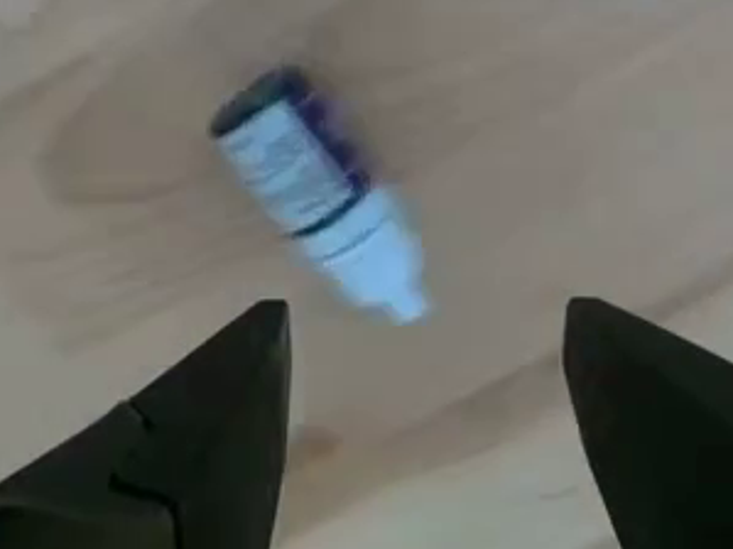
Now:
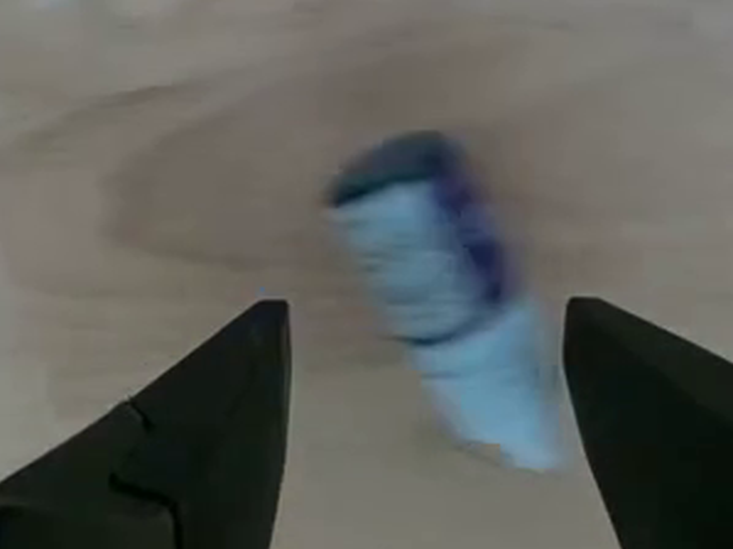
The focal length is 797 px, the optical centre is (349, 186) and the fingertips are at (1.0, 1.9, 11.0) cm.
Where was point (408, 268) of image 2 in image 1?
[285, 173]
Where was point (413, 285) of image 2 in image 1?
[291, 186]
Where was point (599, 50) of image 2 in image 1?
out of view
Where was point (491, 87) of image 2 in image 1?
out of view
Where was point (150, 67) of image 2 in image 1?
[40, 60]
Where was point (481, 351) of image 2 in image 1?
[352, 227]
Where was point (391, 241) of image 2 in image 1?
[268, 155]
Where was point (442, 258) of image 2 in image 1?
[310, 161]
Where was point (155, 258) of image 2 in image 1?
[95, 209]
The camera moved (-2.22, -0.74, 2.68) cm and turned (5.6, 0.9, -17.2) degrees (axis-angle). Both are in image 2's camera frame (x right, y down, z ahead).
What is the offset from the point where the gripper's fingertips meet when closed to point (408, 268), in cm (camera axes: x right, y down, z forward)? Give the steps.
In image 1: (285, 173)
Lens distortion: small
Corrected for the turn = (285, 173) rotated by (-5.6, -0.9, 17.2) degrees = (268, 230)
Parallax in x = 268 − 408 = -140 px
Pixels from centre = 268 − 349 = -81 px
Depth = (focal length × move right − pixels from centre × move ahead) / parallax = (797 × (-2.22) − (-81) × 2.68) / (-140) = (-1769.34 − (-217.08)) / (-140) = -1552.26 / (-140) = 11.1 cm
Right of the camera = (x − centre x) × depth / focal length = (408 − 349) × 11.1 / 797 = 0.8 cm
Down from the camera = (y − centre y) × depth / focal length = (268 − 186) × 11.1 / 797 = 1.1 cm
Offset = (right, down, depth) − fingertips = (0.8, 1.1, 11.1) − (1.0, 1.9, 11.0) = (-0.2, -0.8, 0.1) cm
Between the fingers? yes
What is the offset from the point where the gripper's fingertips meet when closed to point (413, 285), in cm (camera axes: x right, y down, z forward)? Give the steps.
In image 1: (291, 186)
Lens distortion: small
Corrected for the turn = (291, 186) rotated by (-5.6, -0.9, 17.2) degrees = (269, 244)
Parallax in x = 269 − 413 = -144 px
Pixels from centre = 269 − 349 = -80 px
Depth = (focal length × move right − pixels from centre × move ahead) / parallax = (797 × (-2.22) − (-80) × 2.68) / (-144) = (-1769.34 − (-214.4)) / (-144) = -1554.94 / (-144) = 10.8 cm
Right of the camera = (x − centre x) × depth / focal length = (413 − 349) × 10.8 / 797 = 0.9 cm
Down from the camera = (y − centre y) × depth / focal length = (285 − 186) × 10.8 / 797 = 1.3 cm
Offset = (right, down, depth) − fingertips = (0.9, 1.3, 10.8) − (1.0, 1.9, 11.0) = (-0.1, -0.6, -0.2) cm
Between the fingers? yes
